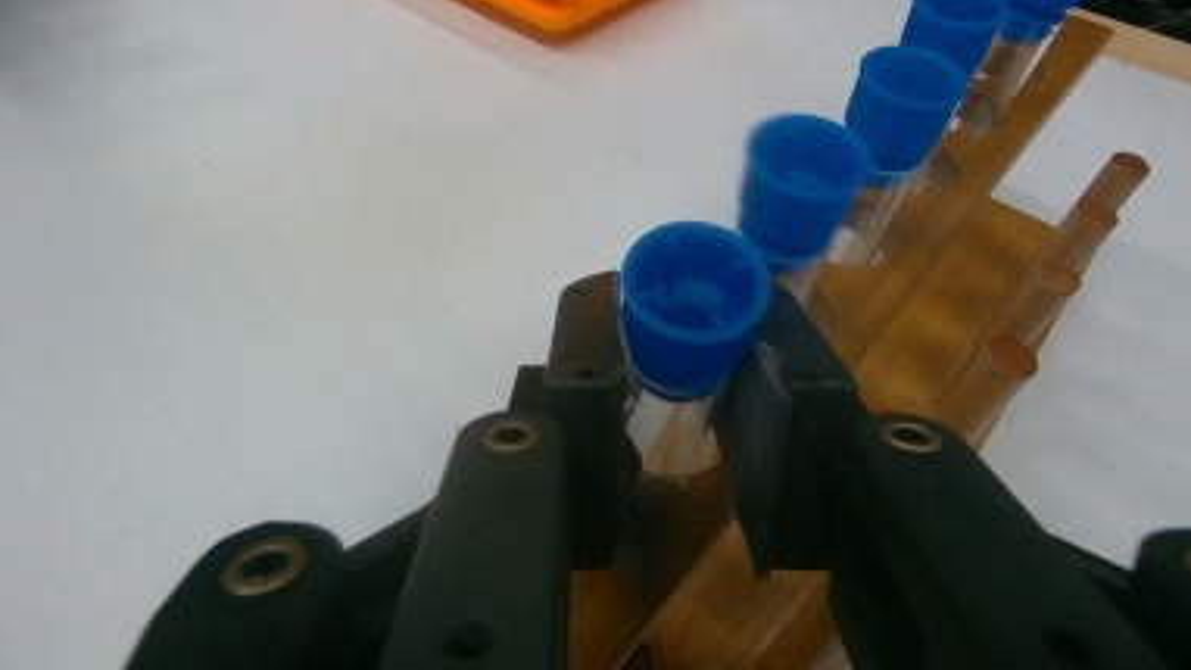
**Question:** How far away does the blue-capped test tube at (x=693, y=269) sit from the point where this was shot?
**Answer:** Looks like 9 centimetres.

